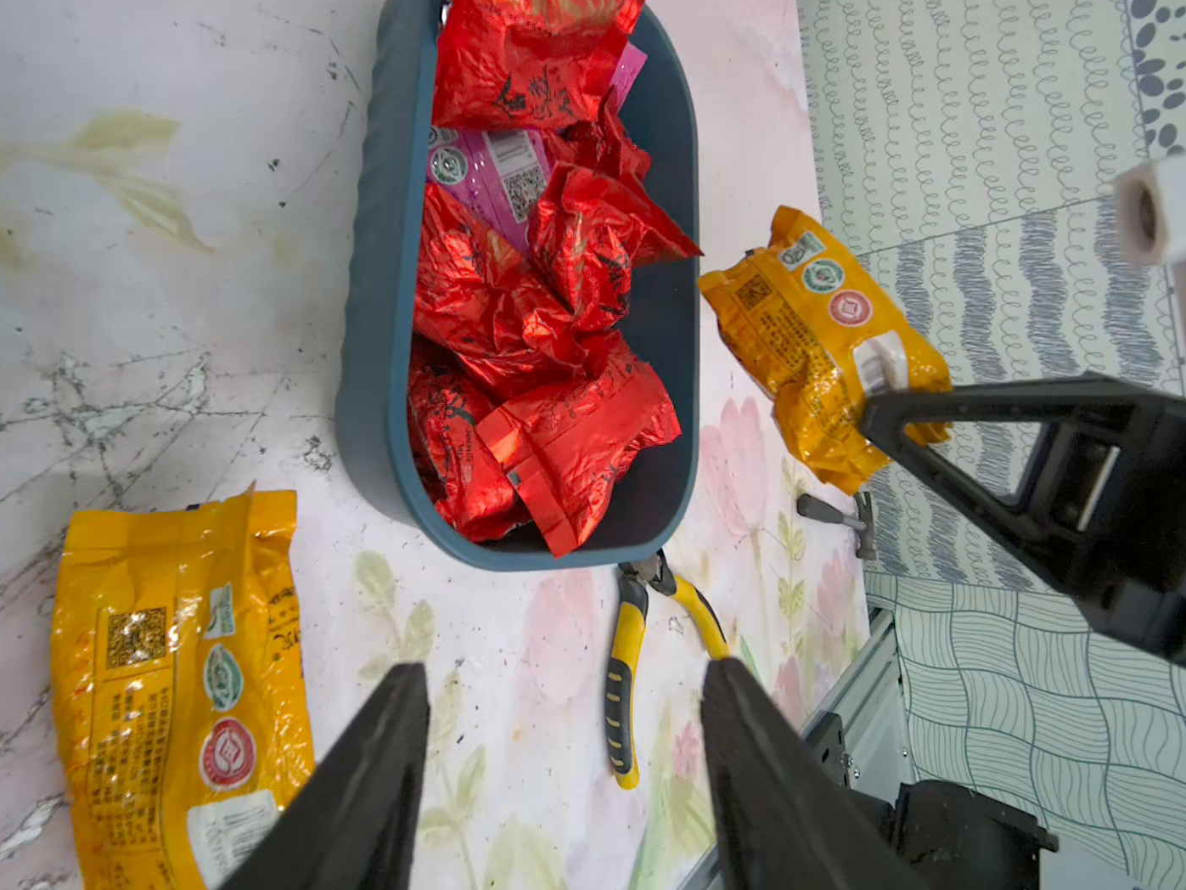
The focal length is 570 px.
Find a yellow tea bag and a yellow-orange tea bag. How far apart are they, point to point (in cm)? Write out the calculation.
Yellow tea bag: at (177, 668), depth ≈ 14.9 cm
Yellow-orange tea bag: at (811, 351), depth ≈ 23.7 cm
Difference across the image ≈ 21.8 cm
Depth difference = 23.7 - 14.9 = 8.8 cm
Distance = sqrt(difference across the image^2 + depth difference^2) = sqrt(21.8^2 + 8.8^2) = 23.5 cm
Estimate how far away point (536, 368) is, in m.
0.214
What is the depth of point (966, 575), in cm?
61.4
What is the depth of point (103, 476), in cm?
16.5
